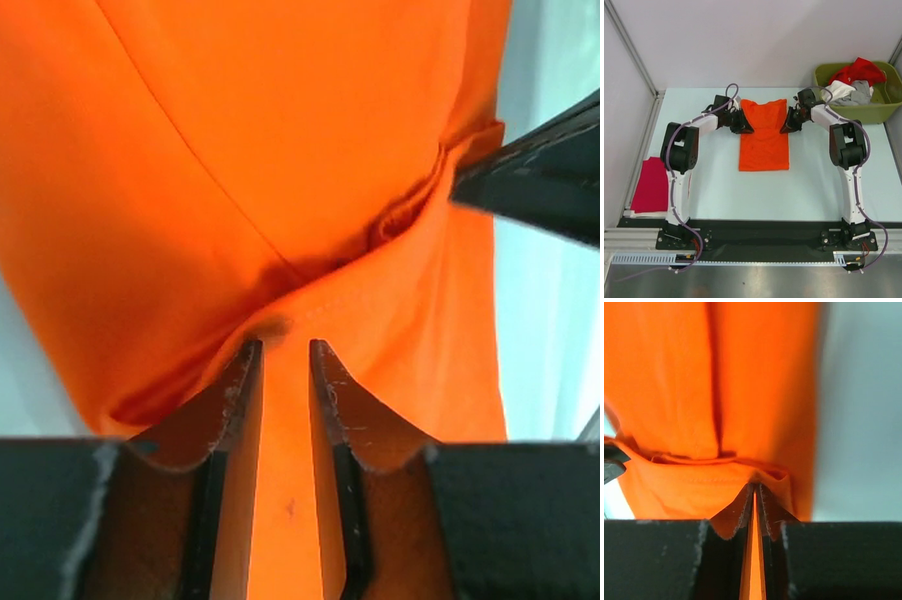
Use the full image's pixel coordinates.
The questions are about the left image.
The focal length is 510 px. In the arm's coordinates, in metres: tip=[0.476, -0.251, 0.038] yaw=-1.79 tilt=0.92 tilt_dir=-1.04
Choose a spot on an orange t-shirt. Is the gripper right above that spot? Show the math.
Orange t-shirt: at (258, 147)
Spot straight below the gripper: (249, 332)
Offset right in the image ≈ 0.012 m
Offset up in the image ≈ 0.056 m
Image right, in the arm's axes = (cos(yaw), sin(yaw)) = (cos(-1.79), sin(-1.79)) = (-0.217, -0.976)
Image up, in the arm's axes = (-sin(yaw), cos(yaw)) = (0.976, -0.217)
Move = offset right * image right + offset up * image up = 0.012 * (-0.217, -0.976) + 0.056 * (0.976, -0.217) = (0.052, -0.024) m
Goal = tip + move = (0.476, -0.251) + (0.052, -0.024) = (0.528, -0.275) m
Length of the move = sqrt(0.052^2 + (-0.024)^2) = 0.057 m
Lined up (within 0.02 m)? 0.057 >= 0.02, so no
